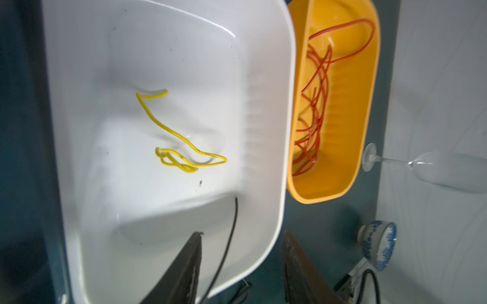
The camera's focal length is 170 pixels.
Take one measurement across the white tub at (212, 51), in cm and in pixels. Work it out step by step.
Actual span ≈ 16.2 cm
Edge pixels: (55, 151), (287, 151)
Span in pixels = 287 - 55 = 232 px
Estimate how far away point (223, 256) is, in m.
0.168
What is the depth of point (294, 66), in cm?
16.9
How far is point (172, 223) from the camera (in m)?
0.180
